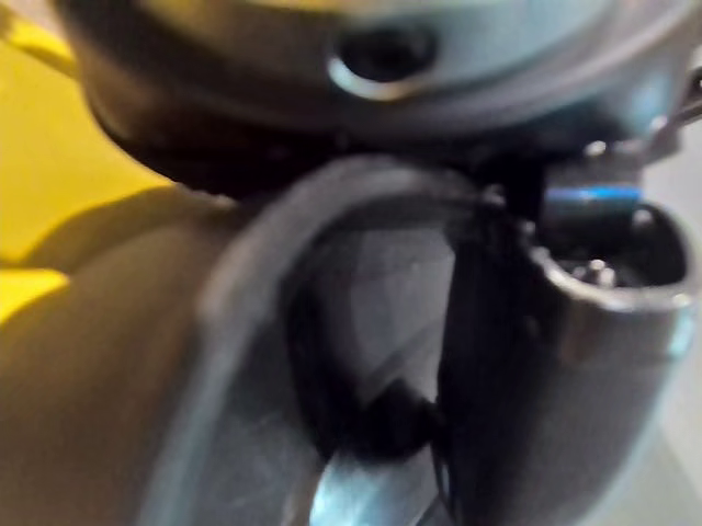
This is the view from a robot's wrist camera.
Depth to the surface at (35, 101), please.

6.6 centimeters

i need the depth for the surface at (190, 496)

4.4 centimeters

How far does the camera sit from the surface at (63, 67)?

7.0 centimeters

